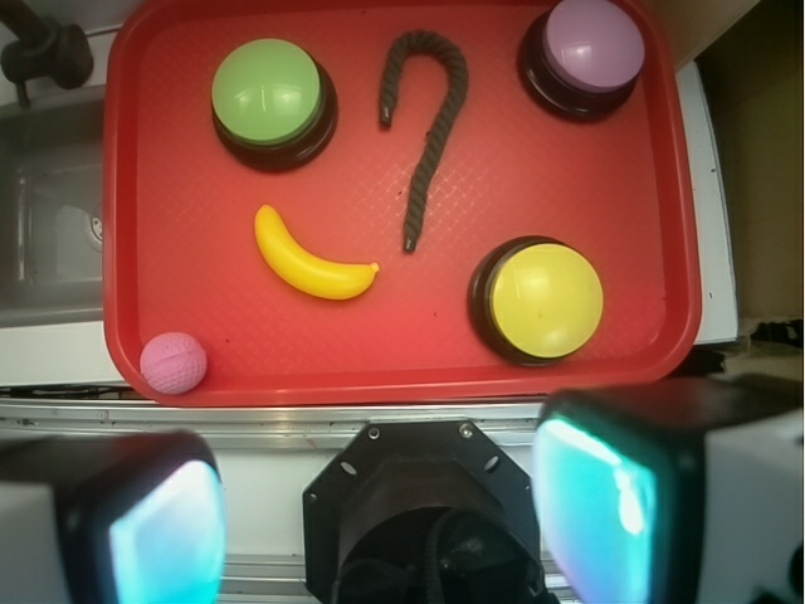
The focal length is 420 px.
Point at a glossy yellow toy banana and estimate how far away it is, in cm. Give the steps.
Location: (312, 258)
Endpoints: (255, 232), (364, 291)
Size in pixels = √((364 - 255)² + (291 - 232)²) = 124 px
True size ≈ 8.6 cm
Depth = focal length · true size / size in pixels = 420 · 8.6 / 124 = 29.1 cm
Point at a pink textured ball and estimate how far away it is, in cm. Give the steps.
Location: (174, 363)
Endpoints: (140, 363), (206, 363)
Size in pixels = 206 - 140 = 66 px
True size ≈ 4.1 cm
Depth = focal length · true size / size in pixels = 420 · 4.1 / 66 = 26.1 cm
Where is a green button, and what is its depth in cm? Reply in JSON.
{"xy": [267, 92], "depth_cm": 26.6}
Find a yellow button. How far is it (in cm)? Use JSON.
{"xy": [544, 301], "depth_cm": 26.1}
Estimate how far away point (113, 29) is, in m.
0.307
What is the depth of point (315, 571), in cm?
27.6
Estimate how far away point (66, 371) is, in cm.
30.5
